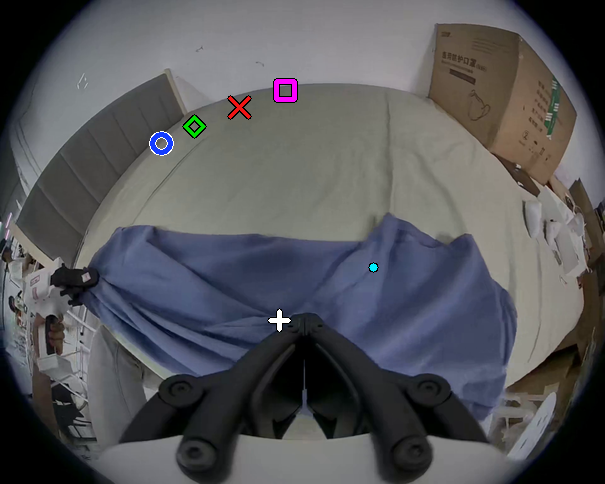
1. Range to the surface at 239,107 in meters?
0.569 m
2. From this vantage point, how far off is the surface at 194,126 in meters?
0.534 m
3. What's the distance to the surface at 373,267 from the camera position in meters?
0.169 m
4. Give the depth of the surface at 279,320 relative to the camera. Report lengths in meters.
0.155 m
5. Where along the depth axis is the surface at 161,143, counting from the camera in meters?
0.538 m
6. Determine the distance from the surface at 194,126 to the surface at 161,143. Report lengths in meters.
0.179 m
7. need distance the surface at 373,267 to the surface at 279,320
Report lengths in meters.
0.104 m
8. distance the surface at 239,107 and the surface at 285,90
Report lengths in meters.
0.260 m
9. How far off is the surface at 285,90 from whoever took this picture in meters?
0.650 m
